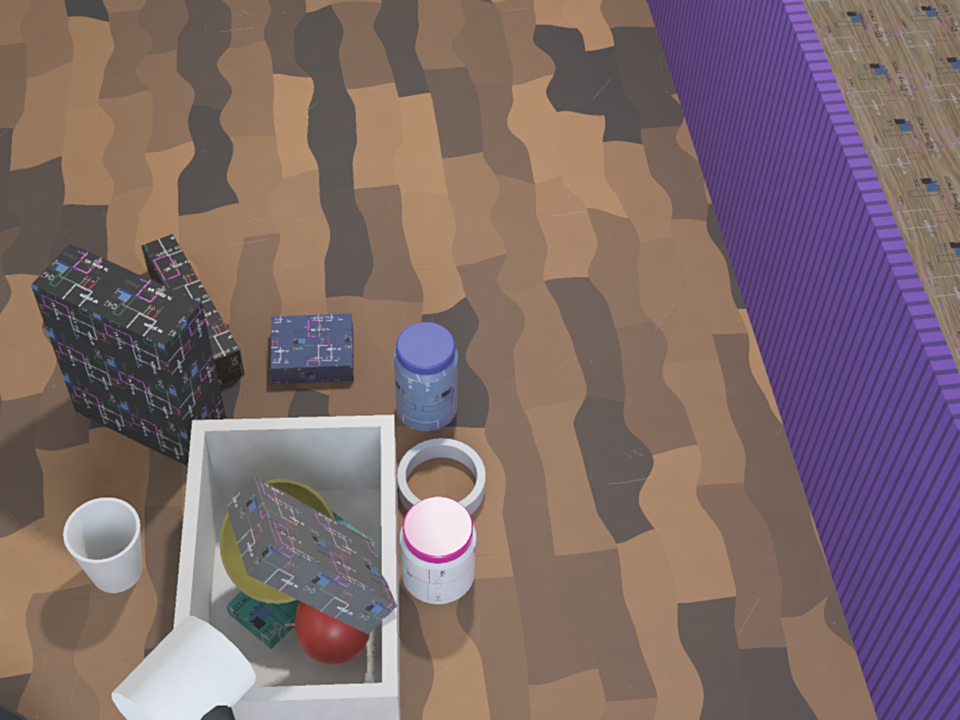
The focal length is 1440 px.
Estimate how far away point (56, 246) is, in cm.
172.4
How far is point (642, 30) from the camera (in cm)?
198.4
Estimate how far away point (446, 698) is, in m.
1.385
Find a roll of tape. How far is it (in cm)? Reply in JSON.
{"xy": [437, 451], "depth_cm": 154.3}
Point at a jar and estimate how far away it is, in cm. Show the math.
Position in the image: (438, 550)
Edge pixels: (438, 497), (438, 603)
Size in pixels = 603 − 497 = 106 px
Real size ≈ 11.0 cm
Depth = focal length × real size ÷ size in pixels = 1440 × 11.0 ÷ 106 = 149.4 cm
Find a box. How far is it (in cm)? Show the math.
Position in the image: (312, 348)
Edge pixels: (271, 350), (353, 347)
Size in pixels = √((353 − 271)² + (350 − 347)²) = 82 px
Real size ≈ 9.1 cm
Depth = focal length × real size ÷ size in pixels = 1440 × 9.1 ÷ 82 = 159.8 cm
